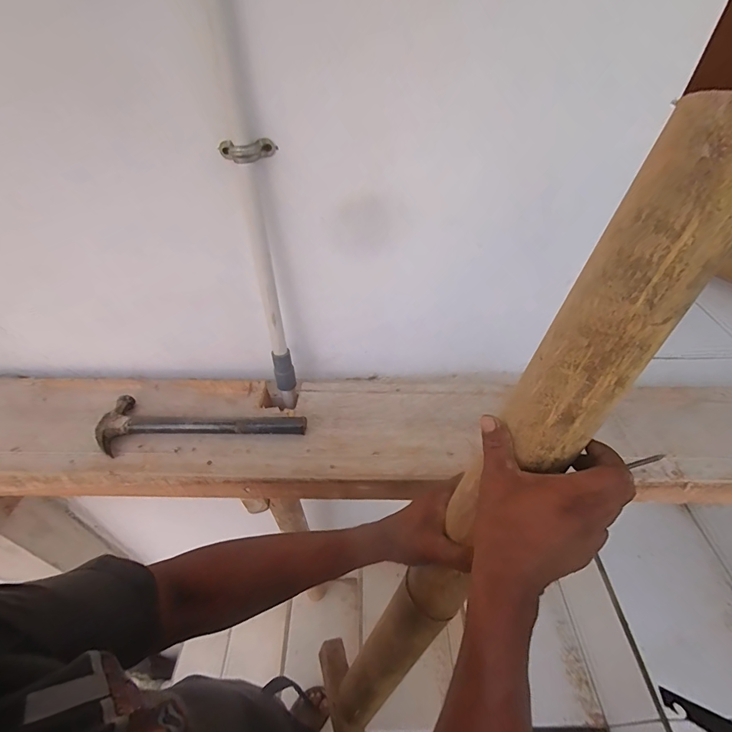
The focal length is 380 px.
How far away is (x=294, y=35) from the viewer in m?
0.465

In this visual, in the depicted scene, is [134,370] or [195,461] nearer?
[195,461]

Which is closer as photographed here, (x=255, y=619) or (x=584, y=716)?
(x=584, y=716)

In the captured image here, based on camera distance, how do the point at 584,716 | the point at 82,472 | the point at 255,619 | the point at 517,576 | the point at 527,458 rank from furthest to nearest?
the point at 255,619 > the point at 584,716 > the point at 82,472 > the point at 527,458 > the point at 517,576

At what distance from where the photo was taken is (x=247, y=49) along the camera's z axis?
0.434m

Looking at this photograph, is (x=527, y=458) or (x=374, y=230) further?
(x=374, y=230)

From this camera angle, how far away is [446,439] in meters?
0.571

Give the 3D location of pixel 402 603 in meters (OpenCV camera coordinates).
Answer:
(0.045, 0.297, 0.475)

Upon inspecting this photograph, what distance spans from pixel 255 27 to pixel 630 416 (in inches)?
29.27

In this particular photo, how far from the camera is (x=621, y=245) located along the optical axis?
251mm

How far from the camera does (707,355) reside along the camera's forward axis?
77.8 cm

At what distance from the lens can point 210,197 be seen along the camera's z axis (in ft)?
1.718

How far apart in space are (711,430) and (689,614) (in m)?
0.423

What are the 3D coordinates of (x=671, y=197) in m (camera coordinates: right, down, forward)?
(0.183, -0.101, 0.228)

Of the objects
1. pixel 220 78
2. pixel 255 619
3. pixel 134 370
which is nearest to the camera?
pixel 220 78

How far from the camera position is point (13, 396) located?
621 mm

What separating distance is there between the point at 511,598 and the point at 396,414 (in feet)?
1.158

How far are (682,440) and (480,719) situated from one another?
523mm

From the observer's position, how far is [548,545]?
275 millimetres

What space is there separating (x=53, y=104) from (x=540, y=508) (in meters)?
0.577

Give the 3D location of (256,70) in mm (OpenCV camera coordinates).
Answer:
(-129, -348, 449)

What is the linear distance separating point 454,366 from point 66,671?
623 mm

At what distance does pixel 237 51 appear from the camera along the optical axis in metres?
0.431
